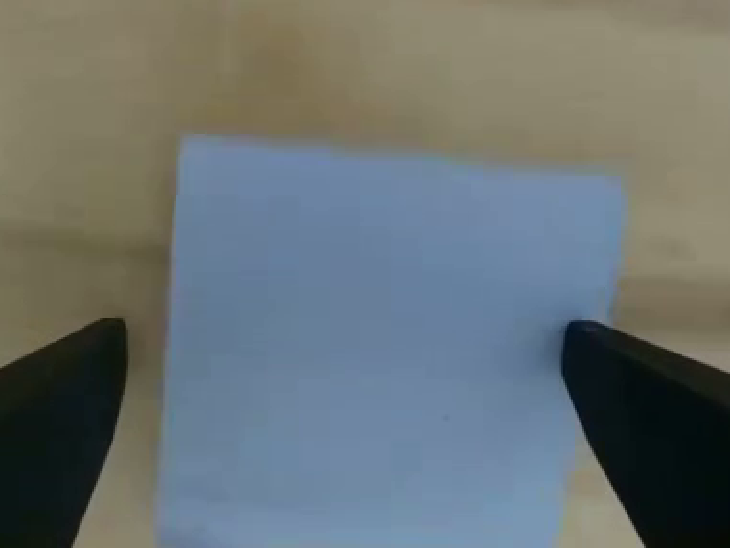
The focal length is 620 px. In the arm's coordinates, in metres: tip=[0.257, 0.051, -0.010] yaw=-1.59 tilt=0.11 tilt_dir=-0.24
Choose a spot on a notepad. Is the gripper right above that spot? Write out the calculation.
Notepad: at (393, 355)
Going straight down, the gripper lands at: (354, 338)
Gap right in the image ≈ 0.007 m
Gap up in the image ≈ -0.004 m
Image right, in the arm's axes = (cos(yaw), sin(yaw)) = (cos(-1.59), sin(-1.59)) = (-0.019, -1.000)
Image up, in the arm's axes = (-sin(yaw), cos(yaw)) = (1.000, -0.019)
Move = gap right · image right + gap up · image up = 0.007 · (-0.019, -1.000) + (-0.004) · (1.000, -0.019) = (-0.004, -0.007) m
Target = tip + move = (0.257, 0.051) + (-0.004, -0.007) = (0.253, 0.044) m
Length of the move = √((-0.004)² + (-0.007)²) = 0.008 m
Lined up (within 0.02 m)? 0.008 < 0.02, so yes
